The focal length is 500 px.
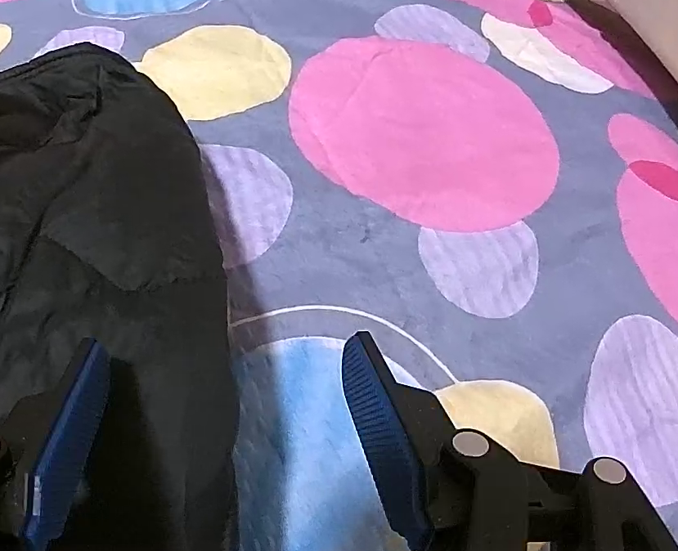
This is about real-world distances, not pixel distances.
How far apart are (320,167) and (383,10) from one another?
0.20 meters

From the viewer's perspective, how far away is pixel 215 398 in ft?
0.41

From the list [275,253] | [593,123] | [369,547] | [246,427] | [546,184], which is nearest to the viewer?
[369,547]

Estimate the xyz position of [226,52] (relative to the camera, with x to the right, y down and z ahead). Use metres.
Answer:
(-0.071, -0.149, 0.307)

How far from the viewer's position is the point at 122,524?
10.0cm

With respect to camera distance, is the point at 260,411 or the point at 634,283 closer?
the point at 260,411

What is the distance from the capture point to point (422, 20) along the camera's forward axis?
36.0 centimetres

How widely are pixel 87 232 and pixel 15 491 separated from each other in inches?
4.28

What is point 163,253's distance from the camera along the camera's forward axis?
155mm

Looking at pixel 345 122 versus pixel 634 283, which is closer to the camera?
pixel 634 283

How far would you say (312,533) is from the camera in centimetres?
15.9

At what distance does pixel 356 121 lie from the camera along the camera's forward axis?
0.903 ft

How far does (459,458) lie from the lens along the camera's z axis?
79 mm

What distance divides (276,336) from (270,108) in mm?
144

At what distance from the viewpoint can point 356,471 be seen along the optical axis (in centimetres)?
17.4

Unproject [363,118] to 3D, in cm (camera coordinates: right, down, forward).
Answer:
(1.6, -8.8, 27.8)

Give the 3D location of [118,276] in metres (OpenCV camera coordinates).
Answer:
(-0.068, 0.001, 0.144)

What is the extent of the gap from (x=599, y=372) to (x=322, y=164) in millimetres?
171

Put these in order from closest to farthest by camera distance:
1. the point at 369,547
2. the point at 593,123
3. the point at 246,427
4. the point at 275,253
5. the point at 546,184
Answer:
1. the point at 369,547
2. the point at 246,427
3. the point at 275,253
4. the point at 546,184
5. the point at 593,123

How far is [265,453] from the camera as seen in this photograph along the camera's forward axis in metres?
0.17

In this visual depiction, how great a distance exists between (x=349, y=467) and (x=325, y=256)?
0.302 feet

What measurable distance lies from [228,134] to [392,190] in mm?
94

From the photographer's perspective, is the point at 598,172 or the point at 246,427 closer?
the point at 246,427
